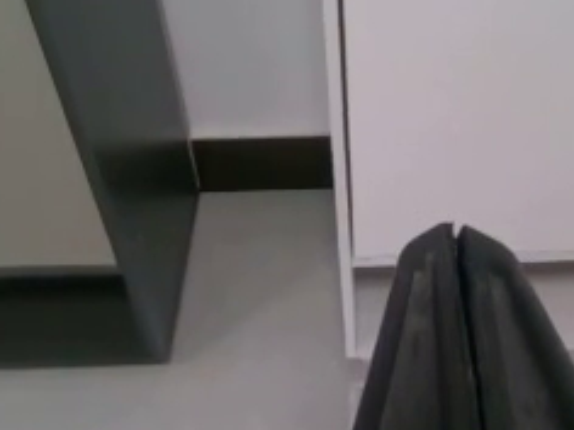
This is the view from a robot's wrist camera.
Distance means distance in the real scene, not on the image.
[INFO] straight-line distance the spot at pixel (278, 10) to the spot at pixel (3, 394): 19.7 inches.
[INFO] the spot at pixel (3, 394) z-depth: 33.5 inches.
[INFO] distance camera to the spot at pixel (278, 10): 35.8 inches.
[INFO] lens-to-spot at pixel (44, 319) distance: 34.5 inches.
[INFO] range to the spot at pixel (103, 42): 28.1 inches.
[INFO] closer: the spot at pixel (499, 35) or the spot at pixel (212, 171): The spot at pixel (499, 35).
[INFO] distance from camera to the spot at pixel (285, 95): 38.5 inches.
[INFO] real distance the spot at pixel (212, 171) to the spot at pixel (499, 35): 20.9 inches.
